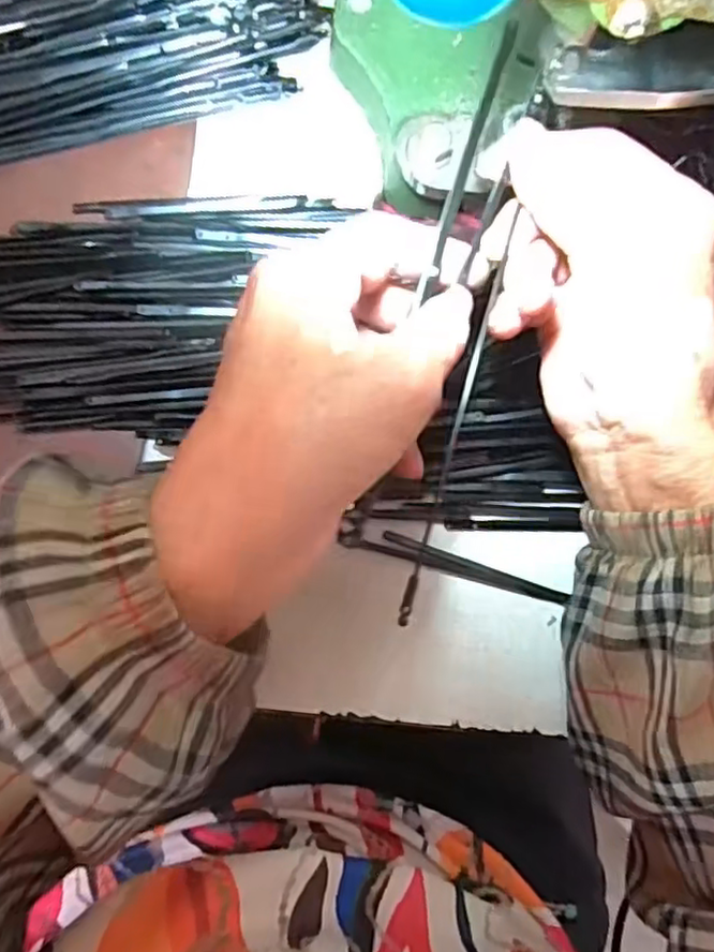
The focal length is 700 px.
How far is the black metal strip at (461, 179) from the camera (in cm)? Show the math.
Endpoints: (513, 19), (419, 307)
Physical span ~ 10.3 cm
Span in pixels = sqrt((513 - 419)**2 + (307 - 19)**2) = 303 px
Distance = focal length * physical span / span in pixels = 700 * 10.3 / 303 = 23.8 cm
